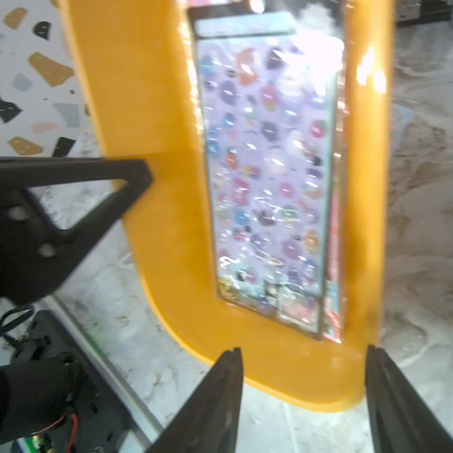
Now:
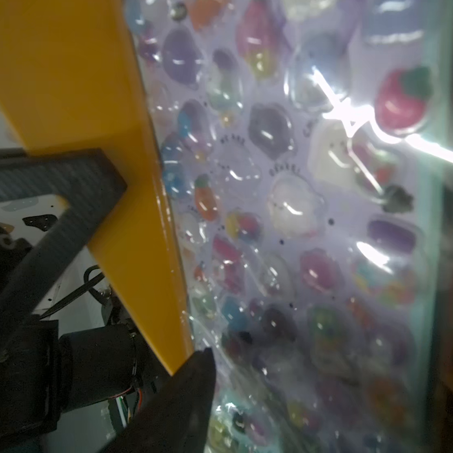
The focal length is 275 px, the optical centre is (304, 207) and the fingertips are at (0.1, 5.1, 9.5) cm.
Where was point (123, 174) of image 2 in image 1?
[154, 174]
